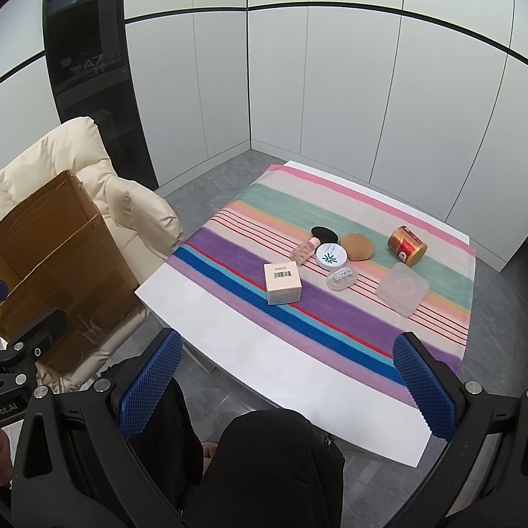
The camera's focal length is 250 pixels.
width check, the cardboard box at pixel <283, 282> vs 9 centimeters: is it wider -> No
